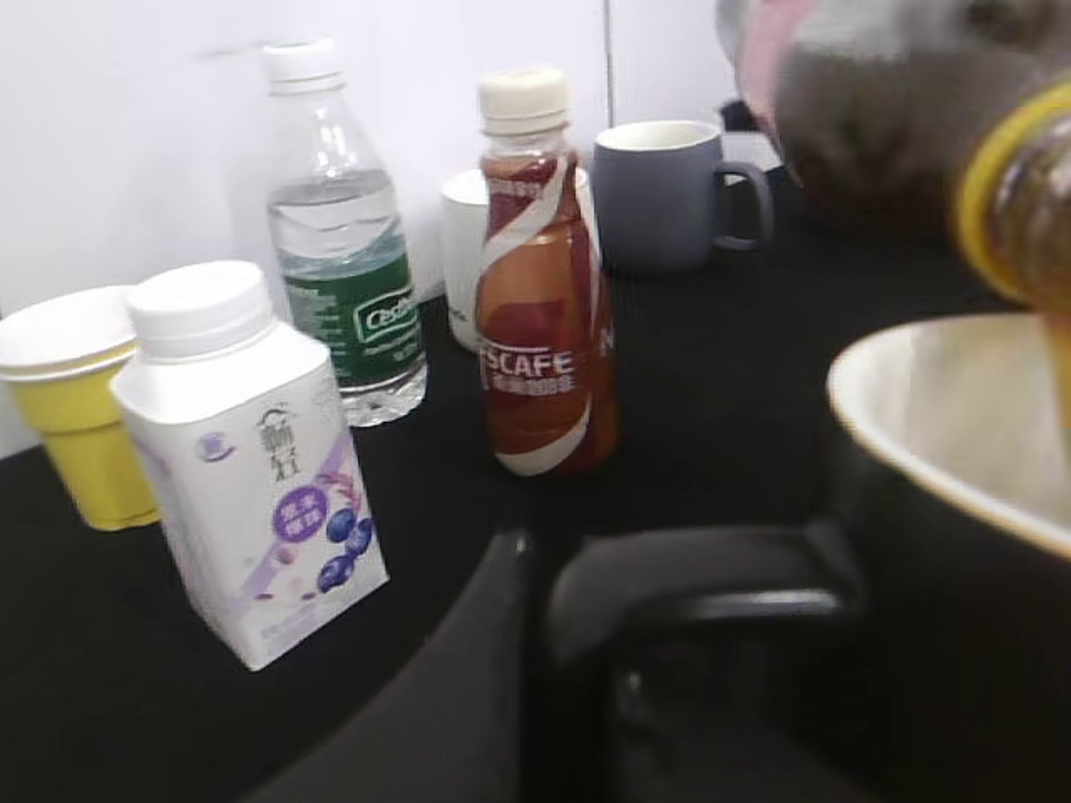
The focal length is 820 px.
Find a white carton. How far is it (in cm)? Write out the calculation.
Position in the image: (253, 454)
Edges: (183, 268), (315, 631)
Size in pixels = √((315 - 183)² + (631 - 268)²) = 386 px
Physical size ≈ 12.4 cm
Distance = focal length · physical size / size in pixels = 820 · 12.4 / 386 = 26.3 cm
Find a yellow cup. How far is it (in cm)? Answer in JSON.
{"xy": [67, 404], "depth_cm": 30.7}
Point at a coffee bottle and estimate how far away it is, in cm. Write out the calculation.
Position in the image: (539, 285)
Edges: (519, 76), (557, 472)
Size in pixels = √((557 - 519)² + (472 - 76)²) = 398 px
Physical size ≈ 15.2 cm
Distance = focal length · physical size / size in pixels = 820 · 15.2 / 398 = 31.3 cm
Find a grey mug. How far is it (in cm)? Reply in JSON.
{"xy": [661, 191], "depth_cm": 50.6}
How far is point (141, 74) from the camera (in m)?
0.391
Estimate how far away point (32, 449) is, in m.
0.400
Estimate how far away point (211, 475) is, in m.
0.235
